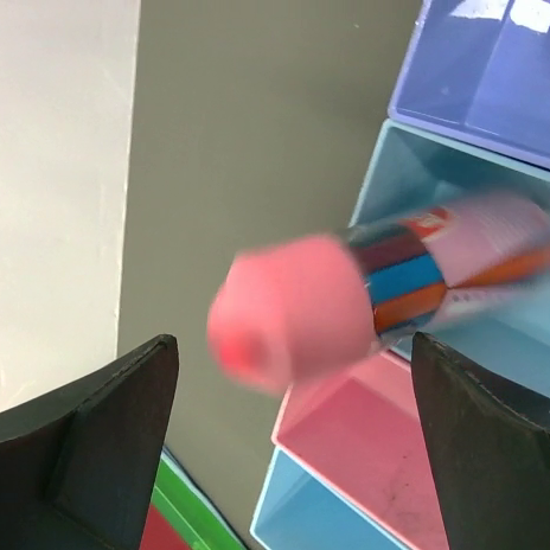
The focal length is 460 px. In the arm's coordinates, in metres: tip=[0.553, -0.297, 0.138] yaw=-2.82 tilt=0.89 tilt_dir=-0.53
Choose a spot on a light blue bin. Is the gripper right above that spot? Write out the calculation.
Light blue bin: at (305, 524)
Going straight down, the gripper lands at: (428, 284)
Error right in the picture ≈ -0.046 m
Error up in the picture ≈ -0.139 m
Picture right, in the arm's axes = (cos(yaw), sin(yaw)) = (cos(-2.82), sin(-2.82)) = (-0.949, -0.316)
Picture up, in the arm's axes = (-sin(yaw), cos(yaw)) = (0.316, -0.949)
Move = error right × picture right + error up × picture up = -0.046 × (-0.949, -0.316) + (-0.139) × (0.316, -0.949) = (0.000, 0.146) m
New position = tip + move = (0.553, -0.297) + (0.000, 0.146) = (0.553, -0.151) m
Length of the move = √(0.000² + 0.146²) = 0.146 m
Lined up (within 0.02 m)? 0.146 ≥ 0.02, so no
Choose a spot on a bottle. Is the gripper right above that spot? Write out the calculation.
Bottle: at (305, 307)
Going straight down, the gripper lands at: (428, 284)
Error right in the picture ≈ 0.016 m (measured in the arm's xy plane; from this camera angle, the point appears left of the landing spot)
Error up in the picture ≈ 0.019 m (measured in the arm's xy plane; from this camera angle, the point appears below the landing spot)
Picture right, in the arm's axes = (cos(yaw), sin(yaw)) = (cos(-2.82), sin(-2.82)) = (-0.949, -0.316)
Picture up, in the arm's axes = (-sin(yaw), cos(yaw)) = (0.316, -0.949)
Move = error right × picture right + error up × picture up = 0.016 × (-0.949, -0.316) + 0.019 × (0.316, -0.949) = (-0.009, -0.023) m
New position = tip + move = (0.553, -0.297) + (-0.009, -0.023) = (0.544, -0.320) m
Length of the move = √((-0.009)² + (-0.023)²) = 0.025 m
Lined up (within 0.02 m)? 0.025 ≥ 0.02, so no
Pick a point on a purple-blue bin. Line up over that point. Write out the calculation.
Purple-blue bin: at (492, 80)
Going straight down, the gripper lands at: (428, 284)
Error right in the picture ≈ 0.024 m
Error up in the picture ≈ 0.090 m
Picture right, in the arm's axes = (cos(yaw), sin(yaw)) = (cos(-2.82), sin(-2.82)) = (-0.949, -0.316)
Picture up, in the arm's axes = (-sin(yaw), cos(yaw)) = (0.316, -0.949)
Move = error right × picture right + error up × picture up = 0.024 × (-0.949, -0.316) + 0.090 × (0.316, -0.949) = (0.006, -0.093) m
New position = tip + move = (0.553, -0.297) + (0.006, -0.093) = (0.559, -0.390) m
Length of the move = √(0.006² + (-0.093)²) = 0.093 m
Lined up before moving (within 0.02 m)? 0.093 ≥ 0.02, so no
